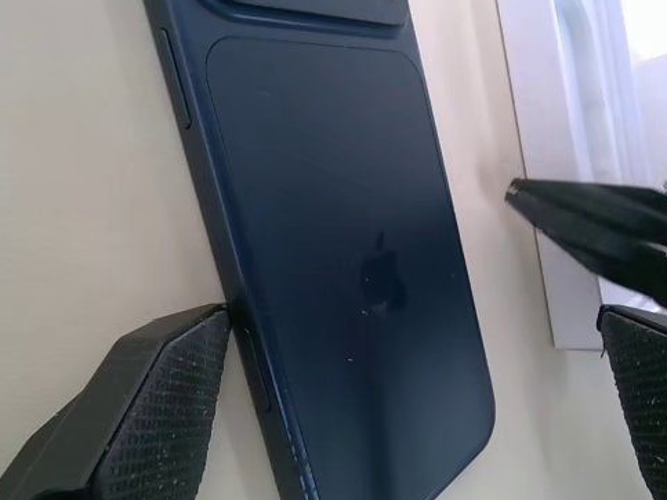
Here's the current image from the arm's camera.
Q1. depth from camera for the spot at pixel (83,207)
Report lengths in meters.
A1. It's about 0.092m away.

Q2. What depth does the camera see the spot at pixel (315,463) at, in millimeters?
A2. Maybe 105mm.

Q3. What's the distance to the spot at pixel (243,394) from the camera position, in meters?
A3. About 0.105m.

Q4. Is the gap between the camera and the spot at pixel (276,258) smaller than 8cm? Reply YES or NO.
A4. NO

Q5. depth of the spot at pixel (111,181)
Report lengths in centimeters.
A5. Close to 9.5cm.

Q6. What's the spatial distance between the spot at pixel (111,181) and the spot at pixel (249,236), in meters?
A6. The distance is about 0.025m.

